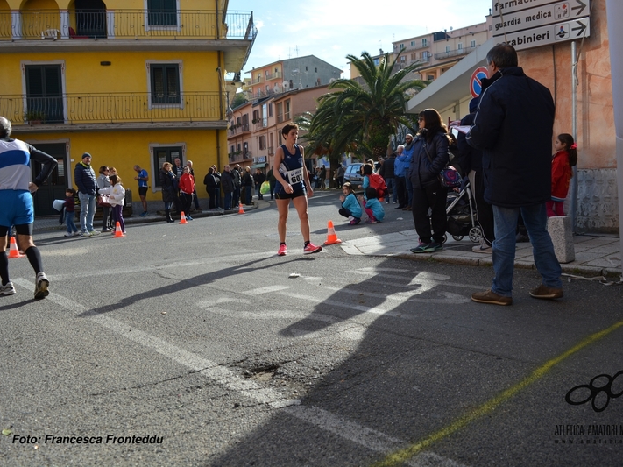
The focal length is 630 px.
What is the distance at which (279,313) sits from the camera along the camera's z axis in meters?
5.75

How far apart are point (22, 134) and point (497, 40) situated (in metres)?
25.8

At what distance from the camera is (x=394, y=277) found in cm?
749

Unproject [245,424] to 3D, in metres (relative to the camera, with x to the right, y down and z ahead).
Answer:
(-0.34, 0.98, 3.26)

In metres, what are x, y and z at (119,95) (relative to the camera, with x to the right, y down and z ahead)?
(-9.17, -6.58, 30.47)

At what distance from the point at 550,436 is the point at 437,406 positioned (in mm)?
612

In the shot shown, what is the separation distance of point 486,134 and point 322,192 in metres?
34.2

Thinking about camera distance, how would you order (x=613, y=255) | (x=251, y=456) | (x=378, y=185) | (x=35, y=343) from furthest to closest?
(x=378, y=185)
(x=613, y=255)
(x=35, y=343)
(x=251, y=456)

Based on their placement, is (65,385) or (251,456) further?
(65,385)

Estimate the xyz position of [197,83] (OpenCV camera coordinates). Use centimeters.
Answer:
(-555, -731, 3100)

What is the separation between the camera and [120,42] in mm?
29711

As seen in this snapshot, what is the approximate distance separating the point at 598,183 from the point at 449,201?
2238mm

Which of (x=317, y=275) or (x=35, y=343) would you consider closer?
(x=35, y=343)

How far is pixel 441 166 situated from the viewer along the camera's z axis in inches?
334

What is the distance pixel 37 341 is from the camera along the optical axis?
514 centimetres

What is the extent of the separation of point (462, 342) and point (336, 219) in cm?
1300

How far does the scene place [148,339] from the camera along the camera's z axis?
5053mm

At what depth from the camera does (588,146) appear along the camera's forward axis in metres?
9.77

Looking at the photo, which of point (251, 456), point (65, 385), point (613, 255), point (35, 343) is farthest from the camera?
point (613, 255)

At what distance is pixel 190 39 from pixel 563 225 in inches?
1038

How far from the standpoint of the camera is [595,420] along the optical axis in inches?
121

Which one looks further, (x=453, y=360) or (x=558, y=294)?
(x=558, y=294)

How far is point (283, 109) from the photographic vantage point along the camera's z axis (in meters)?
76.9
